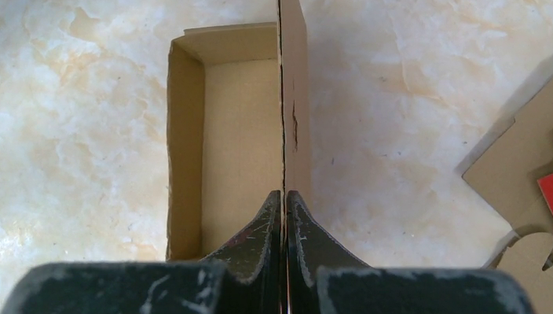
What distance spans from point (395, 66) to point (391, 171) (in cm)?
9.2

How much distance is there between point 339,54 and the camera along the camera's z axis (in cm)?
29.9

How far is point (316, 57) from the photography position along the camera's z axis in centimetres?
30.0

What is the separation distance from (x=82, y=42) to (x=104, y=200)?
0.16m

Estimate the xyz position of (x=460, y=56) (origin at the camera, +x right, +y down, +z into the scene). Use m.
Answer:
(0.159, -0.087, 0.282)

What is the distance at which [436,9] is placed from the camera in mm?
289

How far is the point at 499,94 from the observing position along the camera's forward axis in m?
0.27

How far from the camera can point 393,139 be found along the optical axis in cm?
28.5

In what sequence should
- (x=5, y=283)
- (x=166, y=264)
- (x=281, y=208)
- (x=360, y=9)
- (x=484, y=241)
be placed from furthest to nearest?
(x=5, y=283)
(x=360, y=9)
(x=484, y=241)
(x=281, y=208)
(x=166, y=264)

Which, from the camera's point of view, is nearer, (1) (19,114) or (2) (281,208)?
(2) (281,208)

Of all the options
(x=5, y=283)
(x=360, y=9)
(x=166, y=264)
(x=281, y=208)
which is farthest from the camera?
(x=5, y=283)

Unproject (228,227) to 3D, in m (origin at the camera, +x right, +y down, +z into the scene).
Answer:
(-0.041, 0.061, 0.298)

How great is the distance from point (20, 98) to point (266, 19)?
25.7 cm

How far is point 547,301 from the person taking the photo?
24.5 centimetres

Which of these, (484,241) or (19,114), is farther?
(19,114)

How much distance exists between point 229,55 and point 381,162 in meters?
0.16

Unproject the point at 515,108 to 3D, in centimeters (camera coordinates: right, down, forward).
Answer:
(20.0, -4.1, 27.1)

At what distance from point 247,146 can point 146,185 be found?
0.329 feet

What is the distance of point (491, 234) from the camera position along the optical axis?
26.5 cm

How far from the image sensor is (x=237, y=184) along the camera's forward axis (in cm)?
29.9

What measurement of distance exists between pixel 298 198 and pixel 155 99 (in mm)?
237

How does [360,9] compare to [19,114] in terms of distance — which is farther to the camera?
[19,114]

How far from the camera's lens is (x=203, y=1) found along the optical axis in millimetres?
325
